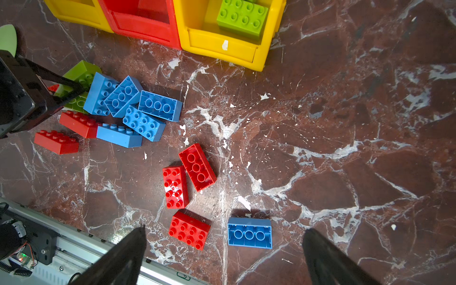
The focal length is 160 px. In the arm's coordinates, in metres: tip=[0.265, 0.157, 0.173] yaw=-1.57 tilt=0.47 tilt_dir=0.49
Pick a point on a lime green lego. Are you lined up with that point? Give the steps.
Lime green lego: pixel (241, 17)
Going straight down, the gripper lands at: (244, 171)
Error right in the picture ≈ -0.003 m
Error up in the picture ≈ 0.205 m
Picture right, in the arm's axes = (cos(yaw), sin(yaw)) = (cos(-1.57), sin(-1.57)) = (0.001, -1.000)
Picture up, in the arm's axes = (-sin(yaw), cos(yaw)) = (1.000, 0.001)
Move = error right × picture right + error up × picture up = -0.003 × (0.001, -1.000) + 0.205 × (1.000, 0.001) = (0.205, 0.003) m
Goal = tip + move = (0.265, 0.157) + (0.205, 0.003) = (0.470, 0.160) m
Distance to move = √(0.205² + 0.003²) = 0.205 m
Lined up (within 0.02 m)? 0.205 ≥ 0.02, so no
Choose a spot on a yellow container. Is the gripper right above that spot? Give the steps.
Yellow container: pixel (205, 40)
Going straight down, the gripper lands at: (244, 171)
Error right in the picture ≈ -0.049 m
Error up in the picture ≈ 0.172 m
Picture right, in the arm's axes = (cos(yaw), sin(yaw)) = (cos(-1.57), sin(-1.57)) = (0.001, -1.000)
Picture up, in the arm's axes = (-sin(yaw), cos(yaw)) = (1.000, 0.001)
Move = error right × picture right + error up × picture up = -0.049 × (0.001, -1.000) + 0.172 × (1.000, 0.001) = (0.172, 0.049) m
Goal = tip + move = (0.265, 0.157) + (0.172, 0.049) = (0.437, 0.206) m
Distance to move = √(0.172² + 0.049²) = 0.179 m
Lined up (within 0.02 m)? 0.179 ≥ 0.02, so no
